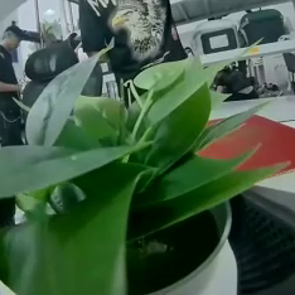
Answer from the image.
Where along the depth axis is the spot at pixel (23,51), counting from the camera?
About 399.3 cm
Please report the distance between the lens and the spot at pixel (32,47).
About 428.1 cm
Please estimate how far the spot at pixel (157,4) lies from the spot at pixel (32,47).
About 538.1 cm
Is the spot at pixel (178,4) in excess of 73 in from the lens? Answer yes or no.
No
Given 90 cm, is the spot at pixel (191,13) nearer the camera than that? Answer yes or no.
No
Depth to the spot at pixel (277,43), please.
About 89.9 cm
